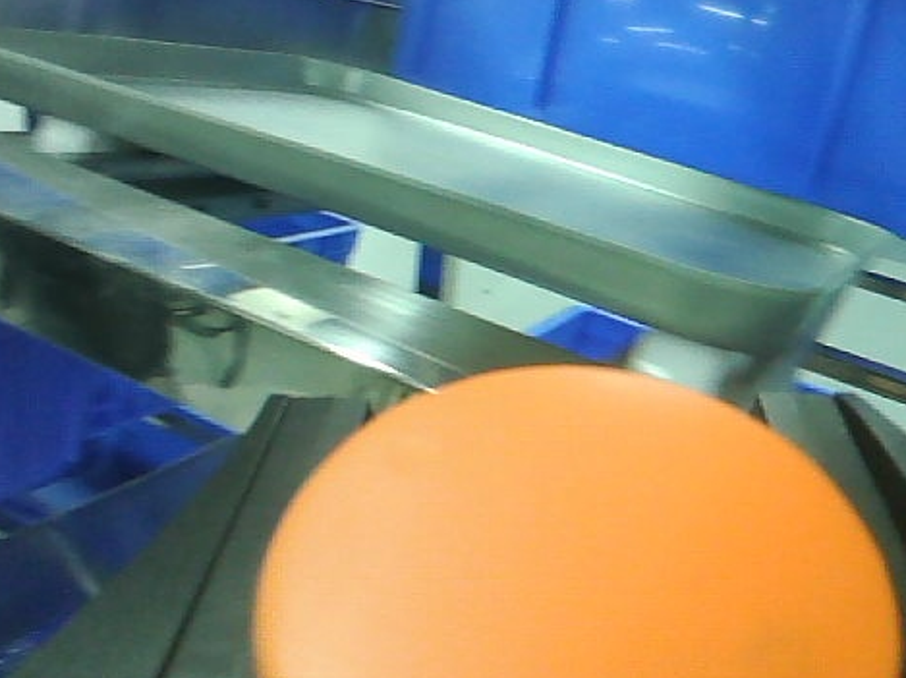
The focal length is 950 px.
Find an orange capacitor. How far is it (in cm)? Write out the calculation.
Location: (576, 530)
Opposite edges: (275, 534), (870, 534)
Apparent size = 870 - 275 = 595 px
Real size ~ 4.9 cm
Depth = focal length * real size / apparent size = 950 * 4.9 / 595 = 7.8 cm
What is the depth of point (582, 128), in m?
0.638
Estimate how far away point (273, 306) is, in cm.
24.6
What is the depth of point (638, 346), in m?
0.275
